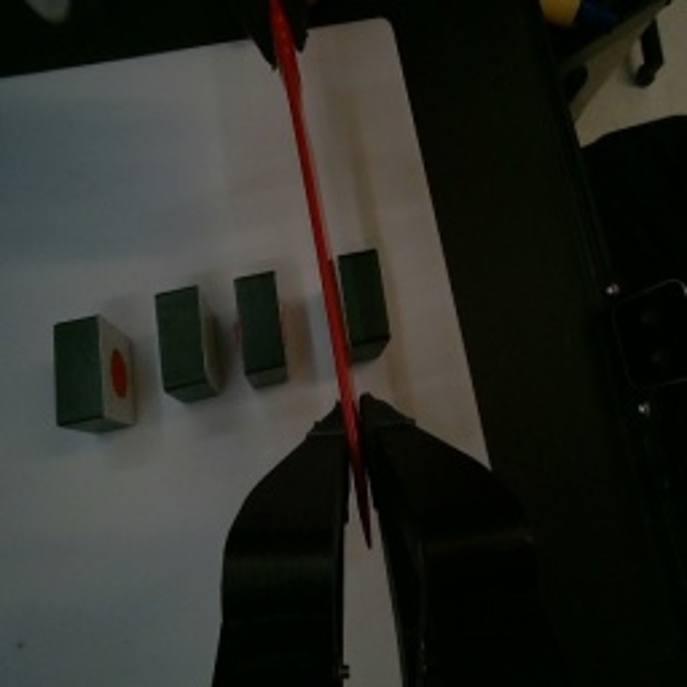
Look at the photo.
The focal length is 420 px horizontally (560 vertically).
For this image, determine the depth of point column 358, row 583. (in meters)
0.20 meters
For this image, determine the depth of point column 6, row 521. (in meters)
0.19 meters
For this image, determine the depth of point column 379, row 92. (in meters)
0.24 meters
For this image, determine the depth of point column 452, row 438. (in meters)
0.21 meters
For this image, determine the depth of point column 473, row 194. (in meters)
0.23 meters
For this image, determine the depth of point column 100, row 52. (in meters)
0.23 meters
